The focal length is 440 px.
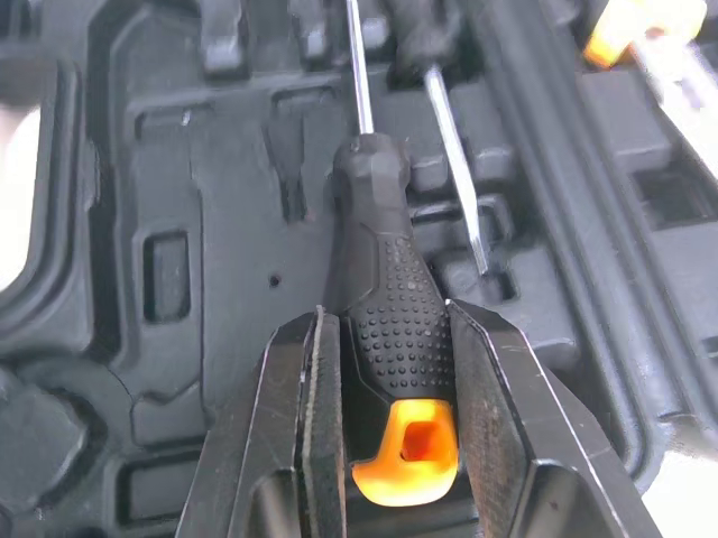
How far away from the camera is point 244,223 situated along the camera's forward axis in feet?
0.429

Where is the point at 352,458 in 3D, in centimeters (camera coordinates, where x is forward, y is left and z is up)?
(8.1, 0.1, -3.6)

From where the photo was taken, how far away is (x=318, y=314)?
0.083 m

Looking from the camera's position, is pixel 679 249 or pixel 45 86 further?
pixel 45 86

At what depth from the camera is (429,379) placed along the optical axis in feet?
0.267

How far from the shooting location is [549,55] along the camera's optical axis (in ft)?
0.465

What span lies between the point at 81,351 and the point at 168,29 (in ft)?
0.397

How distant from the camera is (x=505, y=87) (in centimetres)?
14.1

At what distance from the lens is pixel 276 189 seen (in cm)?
13.5

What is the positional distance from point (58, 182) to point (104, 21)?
71 millimetres

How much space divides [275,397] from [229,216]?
0.264 feet

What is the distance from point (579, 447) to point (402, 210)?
59mm

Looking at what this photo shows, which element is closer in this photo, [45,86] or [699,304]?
[699,304]

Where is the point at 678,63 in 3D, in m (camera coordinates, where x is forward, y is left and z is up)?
(0.140, -0.101, 0.064)

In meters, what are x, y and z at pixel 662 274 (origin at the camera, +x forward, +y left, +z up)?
(0.118, -0.082, -0.002)

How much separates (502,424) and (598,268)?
0.252 feet

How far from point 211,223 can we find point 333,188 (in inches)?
1.48

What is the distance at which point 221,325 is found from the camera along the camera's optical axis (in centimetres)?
12.1

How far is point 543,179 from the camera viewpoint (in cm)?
13.1

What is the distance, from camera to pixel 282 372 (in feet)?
0.219
